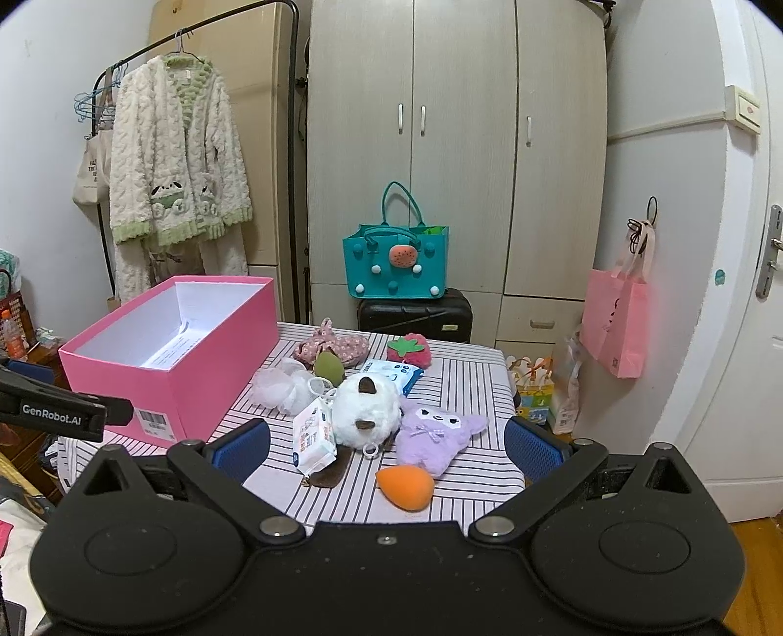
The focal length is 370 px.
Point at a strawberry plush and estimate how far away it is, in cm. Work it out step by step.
Location: (409, 350)
Opposite edges: (386, 343), (431, 354)
Apparent size = √((431 − 386)² + (354 − 343)²) = 46 px
Real size ≈ 6.7 cm
Depth = focal length × real size / apparent size = 370 × 6.7 / 46 = 53.9 cm
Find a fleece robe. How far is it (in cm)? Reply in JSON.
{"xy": [172, 152], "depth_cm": 85.8}
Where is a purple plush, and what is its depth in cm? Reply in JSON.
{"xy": [431, 436], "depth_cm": 34.3}
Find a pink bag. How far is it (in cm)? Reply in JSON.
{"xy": [617, 323], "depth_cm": 86.2}
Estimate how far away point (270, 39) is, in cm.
96.9
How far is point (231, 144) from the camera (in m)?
1.058
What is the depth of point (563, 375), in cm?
124.2
